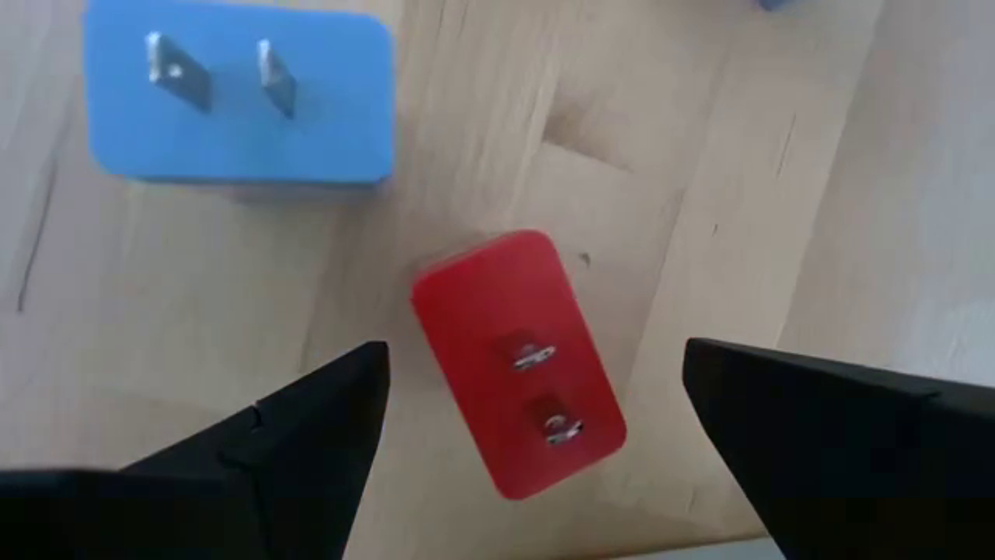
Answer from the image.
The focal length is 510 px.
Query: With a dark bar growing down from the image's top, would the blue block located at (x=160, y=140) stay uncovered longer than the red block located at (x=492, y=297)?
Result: no
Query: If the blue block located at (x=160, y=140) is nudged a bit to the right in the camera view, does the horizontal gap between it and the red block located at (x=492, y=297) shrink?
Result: yes
